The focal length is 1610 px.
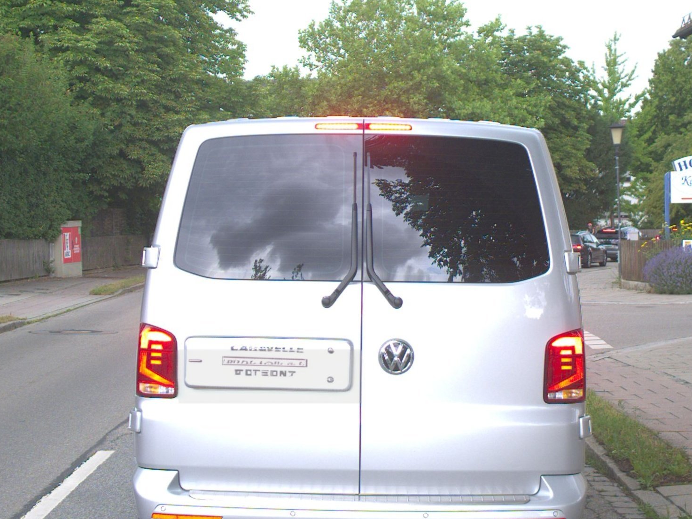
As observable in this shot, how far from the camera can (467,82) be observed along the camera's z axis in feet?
256

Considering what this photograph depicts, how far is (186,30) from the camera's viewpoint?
4654 cm

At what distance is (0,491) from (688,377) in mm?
7964

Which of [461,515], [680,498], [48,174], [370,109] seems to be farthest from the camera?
[370,109]

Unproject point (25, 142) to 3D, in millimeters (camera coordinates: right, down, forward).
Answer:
(-6873, -2492, 34398)

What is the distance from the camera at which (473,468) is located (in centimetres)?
605

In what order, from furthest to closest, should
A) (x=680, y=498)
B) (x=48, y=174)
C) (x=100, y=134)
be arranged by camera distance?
(x=100, y=134)
(x=48, y=174)
(x=680, y=498)

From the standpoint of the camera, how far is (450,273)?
605cm

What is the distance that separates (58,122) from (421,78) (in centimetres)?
4208

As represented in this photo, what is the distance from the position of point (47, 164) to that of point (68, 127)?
1.19 metres

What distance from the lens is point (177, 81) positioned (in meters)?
47.0

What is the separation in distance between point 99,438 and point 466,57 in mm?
69816

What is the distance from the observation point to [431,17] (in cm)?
7902

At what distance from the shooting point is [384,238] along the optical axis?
6.19m

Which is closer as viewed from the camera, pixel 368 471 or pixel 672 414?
pixel 368 471

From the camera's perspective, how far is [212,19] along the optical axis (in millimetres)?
49311

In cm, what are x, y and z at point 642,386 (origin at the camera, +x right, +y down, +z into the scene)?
(269, 114, 1465)

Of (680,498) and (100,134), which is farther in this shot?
(100,134)

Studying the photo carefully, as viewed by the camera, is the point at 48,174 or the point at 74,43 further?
the point at 74,43

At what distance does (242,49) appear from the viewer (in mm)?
50355

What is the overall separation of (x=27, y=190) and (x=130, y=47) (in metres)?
8.13

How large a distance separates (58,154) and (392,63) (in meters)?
40.1

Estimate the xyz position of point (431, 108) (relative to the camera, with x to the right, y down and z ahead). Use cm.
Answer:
(414, -731, 7857)
